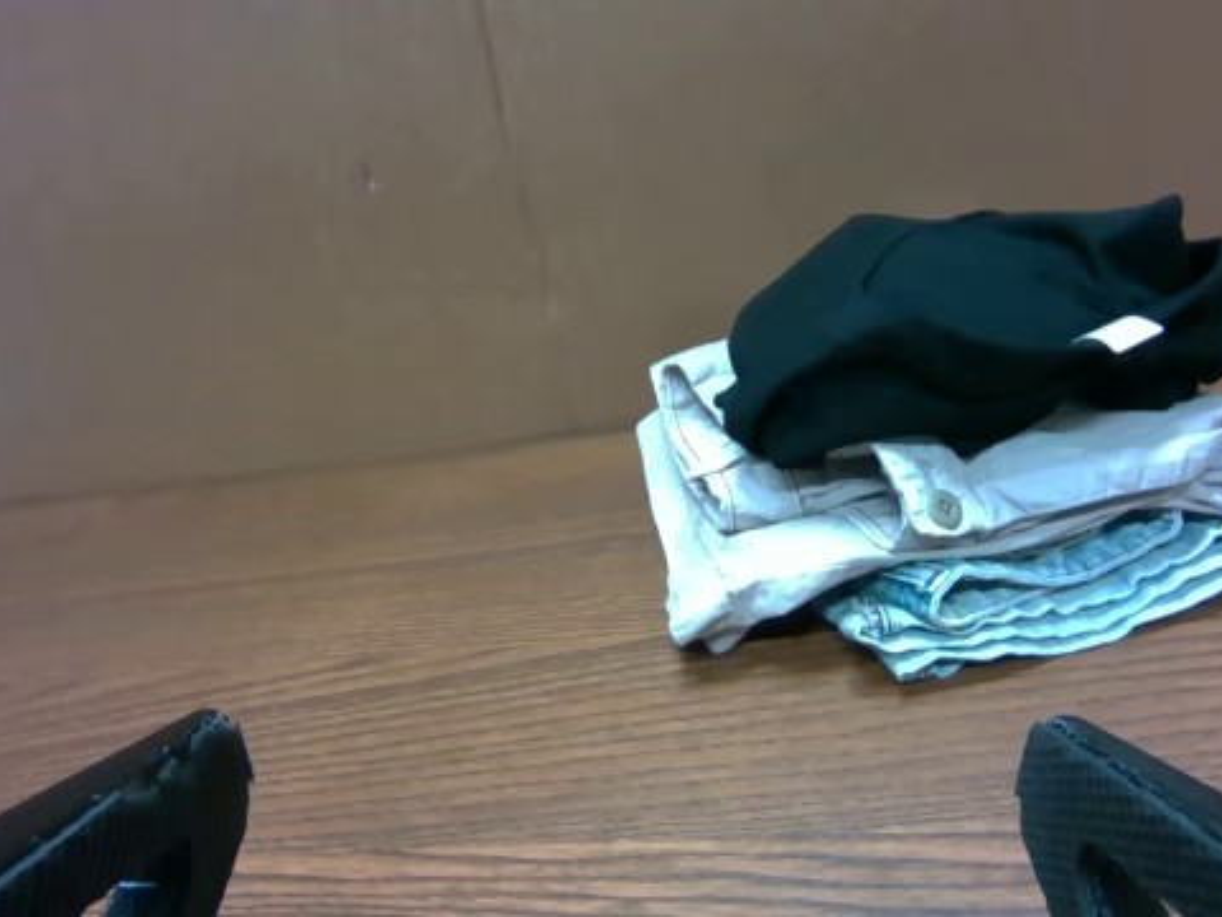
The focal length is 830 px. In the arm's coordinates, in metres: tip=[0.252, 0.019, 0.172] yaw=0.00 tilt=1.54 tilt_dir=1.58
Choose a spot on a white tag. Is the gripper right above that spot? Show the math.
White tag: at (1129, 329)
Spot straight below the gripper: below the image
Offset right in the image ≈ 0.189 m
Offset up in the image ≈ 0.246 m
Image right, in the arm's axes = (cos(yaw), sin(yaw)) = (cos(0.00), sin(0.00)) = (1.000, 0.000)
Image up, in the arm's axes = (-sin(yaw), cos(yaw)) = (0.000, 1.000)
Move = offset right · image right + offset up · image up = 0.189 · (1.000, 0.000) + 0.246 · (0.000, 1.000) = (0.189, 0.246) m
Target = tip + move = (0.252, 0.019) + (0.189, 0.246) = (0.441, 0.265) m
Length of the move = √(0.189² + 0.246²) = 0.310 m
Lined up (within 0.02 m)? 0.310 ≥ 0.02, so no
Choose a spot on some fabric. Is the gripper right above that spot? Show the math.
Fabric: at (1055, 599)
Spot straight below the gripper: below the image
Offset right in the image ≈ 0.154 m
Offset up in the image ≈ 0.221 m
Image right, in the arm's axes = (cos(yaw), sin(yaw)) = (cos(0.00), sin(0.00)) = (1.000, 0.000)
Image up, in the arm's axes = (-sin(yaw), cos(yaw)) = (0.000, 1.000)
Move = offset right · image right + offset up · image up = 0.154 · (1.000, 0.000) + 0.221 · (0.000, 1.000) = (0.154, 0.221) m
Target = tip + move = (0.252, 0.019) + (0.154, 0.221) = (0.406, 0.240) m
Length of the move = √(0.154² + 0.221²) = 0.269 m
Lined up (within 0.02 m)? 0.269 ≥ 0.02, so no
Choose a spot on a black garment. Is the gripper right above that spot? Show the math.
Black garment: at (907, 334)
Spot straight below the gripper: below the image
Offset right in the image ≈ 0.102 m
Offset up in the image ≈ 0.248 m
Image right, in the arm's axes = (cos(yaw), sin(yaw)) = (cos(0.00), sin(0.00)) = (1.000, 0.000)
Image up, in the arm's axes = (-sin(yaw), cos(yaw)) = (0.000, 1.000)
Move = offset right · image right + offset up · image up = 0.102 · (1.000, 0.000) + 0.248 · (0.000, 1.000) = (0.102, 0.248) m
Target = tip + move = (0.252, 0.019) + (0.102, 0.248) = (0.354, 0.267) m
Length of the move = √(0.102² + 0.248²) = 0.268 m
Lined up (within 0.02 m)? 0.268 ≥ 0.02, so no
